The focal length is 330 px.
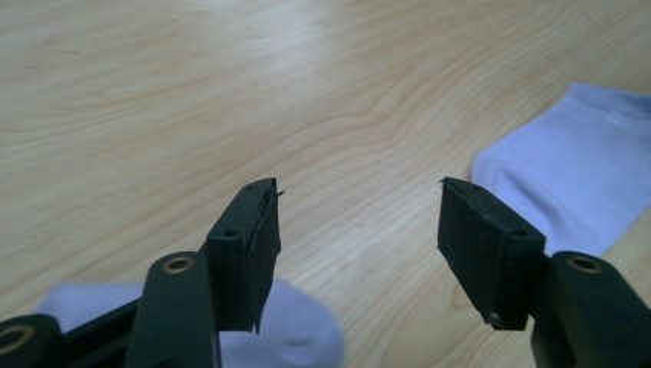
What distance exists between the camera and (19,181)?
7.08 inches

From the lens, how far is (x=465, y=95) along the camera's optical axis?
9.35 inches

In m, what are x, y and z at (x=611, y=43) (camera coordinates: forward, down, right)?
(0.283, -0.120, 0.244)

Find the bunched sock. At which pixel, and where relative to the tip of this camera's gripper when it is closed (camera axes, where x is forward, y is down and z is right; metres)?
[300, 325], offset (0.022, 0.050, -0.020)

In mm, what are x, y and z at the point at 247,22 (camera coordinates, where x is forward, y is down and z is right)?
(266, -130, -62)

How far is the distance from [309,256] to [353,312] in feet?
0.111

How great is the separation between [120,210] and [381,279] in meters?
0.140

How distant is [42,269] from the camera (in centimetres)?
15.7

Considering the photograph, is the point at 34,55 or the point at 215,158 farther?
the point at 34,55

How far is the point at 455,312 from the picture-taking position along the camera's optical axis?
0.159m

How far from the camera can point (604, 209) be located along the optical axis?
0.191 metres

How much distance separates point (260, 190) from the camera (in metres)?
0.093

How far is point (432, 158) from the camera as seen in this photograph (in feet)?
0.674

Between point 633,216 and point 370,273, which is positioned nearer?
point 370,273

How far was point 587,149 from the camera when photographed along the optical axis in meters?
0.218

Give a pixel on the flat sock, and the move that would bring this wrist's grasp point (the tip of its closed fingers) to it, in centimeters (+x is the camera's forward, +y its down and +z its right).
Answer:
(573, 167), offset (9.3, -1.8, 14.5)

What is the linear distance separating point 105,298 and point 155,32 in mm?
205

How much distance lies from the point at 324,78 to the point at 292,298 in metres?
0.155

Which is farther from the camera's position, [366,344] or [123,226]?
[123,226]
